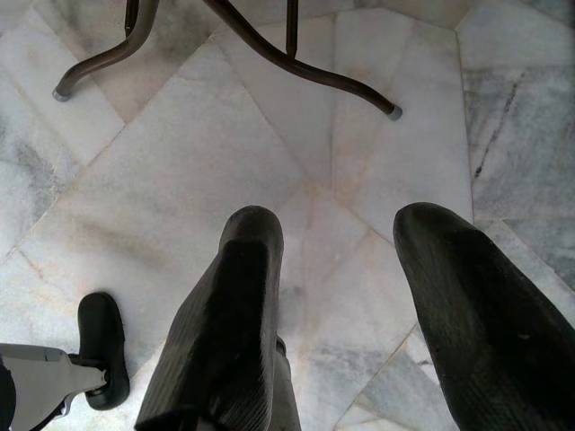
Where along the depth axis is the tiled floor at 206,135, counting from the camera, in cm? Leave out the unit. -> 66.4
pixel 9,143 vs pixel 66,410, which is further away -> pixel 9,143
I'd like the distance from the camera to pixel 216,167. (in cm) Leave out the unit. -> 65.8
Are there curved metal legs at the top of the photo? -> Yes, curved brown metal legs are visible at the top.
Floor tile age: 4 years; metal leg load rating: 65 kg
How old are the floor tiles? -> The floor tiles are 4 years old.
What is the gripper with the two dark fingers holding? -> The gripper isn't holding anything; its fingers are open and empty.
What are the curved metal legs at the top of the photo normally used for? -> Supporting a piece of furniture
